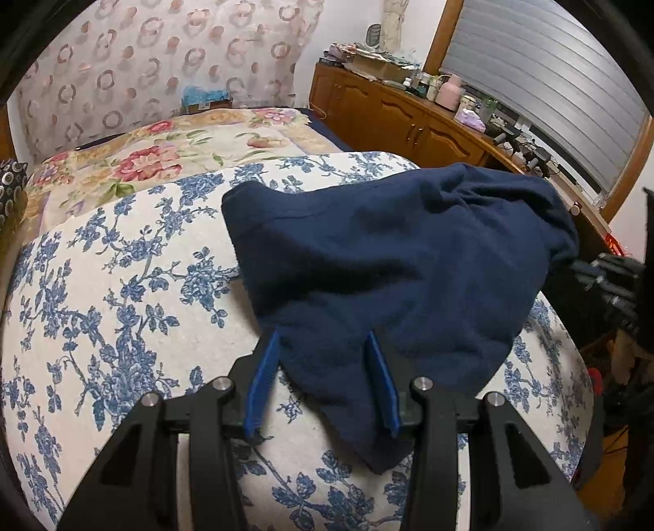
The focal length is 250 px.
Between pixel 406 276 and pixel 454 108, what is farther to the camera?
pixel 454 108

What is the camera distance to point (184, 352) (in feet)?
0.415

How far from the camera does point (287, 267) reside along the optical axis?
0.416 feet

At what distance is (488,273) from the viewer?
13.3cm

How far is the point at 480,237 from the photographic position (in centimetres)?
14.5

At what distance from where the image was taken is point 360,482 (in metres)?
0.101

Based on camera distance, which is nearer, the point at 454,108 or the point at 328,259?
the point at 328,259

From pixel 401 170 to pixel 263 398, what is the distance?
0.325m

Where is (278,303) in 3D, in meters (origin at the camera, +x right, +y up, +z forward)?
(-0.026, -0.018, 0.136)

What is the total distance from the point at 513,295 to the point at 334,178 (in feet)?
0.701

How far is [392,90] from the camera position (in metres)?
1.165

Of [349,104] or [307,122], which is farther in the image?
[349,104]

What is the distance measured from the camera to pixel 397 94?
1154 millimetres

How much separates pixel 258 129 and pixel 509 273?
3.636ft

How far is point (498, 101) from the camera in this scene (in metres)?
1.011

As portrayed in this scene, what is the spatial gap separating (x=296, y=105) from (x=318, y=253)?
7.261 feet

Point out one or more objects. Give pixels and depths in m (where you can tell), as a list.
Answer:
- wooden cabinet (392,118): 1.255 m
- pink-flowered blanket (172,151): 0.746 m
- blue-flowered white quilt (122,286): 0.138 m
- shuttered window (544,85)
- dark navy fleece garment (392,261): 0.137 m

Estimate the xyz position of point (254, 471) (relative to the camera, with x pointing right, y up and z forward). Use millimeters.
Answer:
(-37, -104, 96)
